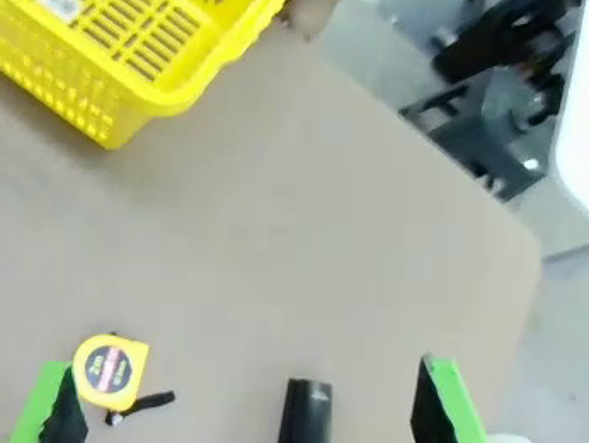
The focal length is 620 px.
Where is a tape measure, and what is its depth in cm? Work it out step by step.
Location: (108, 365)
Endpoints: (74, 361), (139, 380)
Size in the image = sqrt((139 - 74)**2 + (380 - 361)**2) = 68 px
True size ~ 5.6 cm
Depth = focal length * true size / size in the image = 620 * 5.6 / 68 = 51.1 cm
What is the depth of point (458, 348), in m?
0.631
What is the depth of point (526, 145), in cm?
148.1
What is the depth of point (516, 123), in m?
1.473
